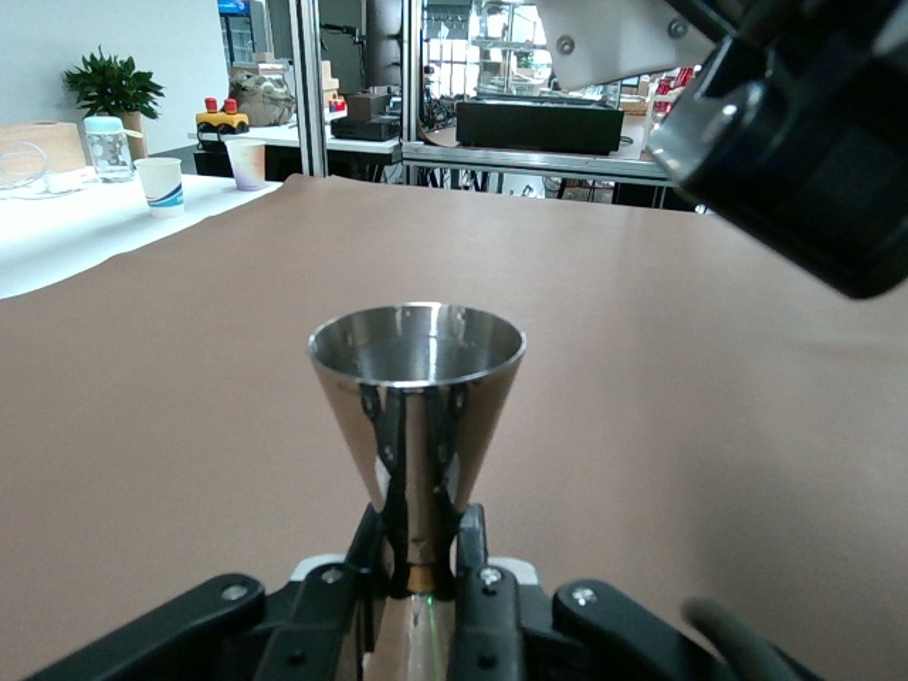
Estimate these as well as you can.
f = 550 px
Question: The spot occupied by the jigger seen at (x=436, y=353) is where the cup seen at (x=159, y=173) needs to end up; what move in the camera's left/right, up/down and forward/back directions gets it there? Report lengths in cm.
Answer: Right 47.4 centimeters, down 27.9 centimeters, back 74.2 centimeters.

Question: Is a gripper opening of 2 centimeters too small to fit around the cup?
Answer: Yep.

